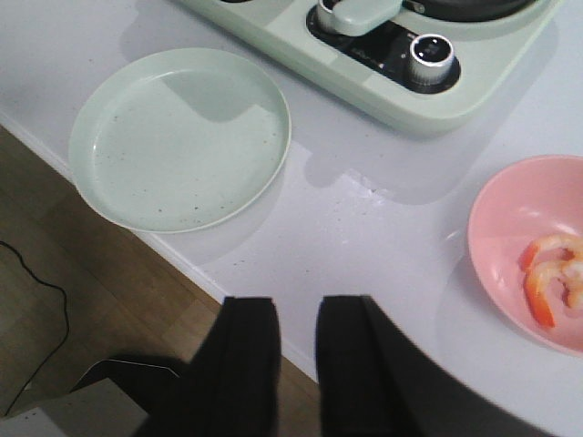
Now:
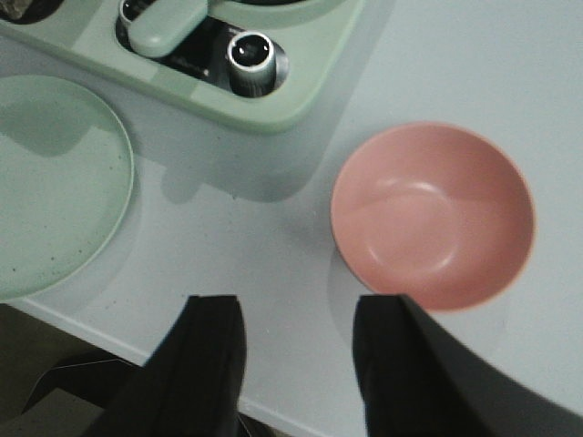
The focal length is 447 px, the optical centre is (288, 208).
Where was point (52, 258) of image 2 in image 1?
[196, 207]
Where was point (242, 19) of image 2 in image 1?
[423, 28]
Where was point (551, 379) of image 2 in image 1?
out of view
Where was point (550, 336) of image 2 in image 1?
out of view
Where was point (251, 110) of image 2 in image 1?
[418, 104]
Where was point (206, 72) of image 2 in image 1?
[381, 65]
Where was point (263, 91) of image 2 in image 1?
[432, 90]
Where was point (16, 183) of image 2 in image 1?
[179, 138]
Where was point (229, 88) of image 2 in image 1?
[400, 82]
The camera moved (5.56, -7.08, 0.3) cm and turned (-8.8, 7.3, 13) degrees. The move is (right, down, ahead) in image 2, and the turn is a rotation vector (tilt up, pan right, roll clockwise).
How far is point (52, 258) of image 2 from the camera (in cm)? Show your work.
Match in image 1: (196, 207)
Lens distortion: small
Corrected for the turn = (196, 207) rotated by (8.8, -7.3, -13) degrees = (128, 165)
Parallax in y = 165 - 258 = -93 px
Pixels from centre = 165 - 208 = -43 px
Depth = (focal length * move down - pixels from centre * move ahead) / parallax = (447 * (-7.08) - (-43) * 0.3) / (-93) = (-3164.76 - (-12.9)) / (-93) = -3151.86 / (-93) = 33.9 cm
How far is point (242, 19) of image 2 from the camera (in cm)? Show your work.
Match in image 1: (423, 28)
Lens distortion: small
Corrected for the turn = (423, 28) rotated by (8.8, -7.3, -13) degrees = (318, -73)
Parallax in y = -73 - 19 = -92 px
Pixels from centre = -73 - 208 = -281 px
Depth = (focal length * move down - pixels from centre * move ahead) / parallax = (447 * (-7.08) - (-281) * 0.3) / (-92) = (-3164.76 - (-84.3)) / (-92) = -3080.46 / (-92) = 33.5 cm
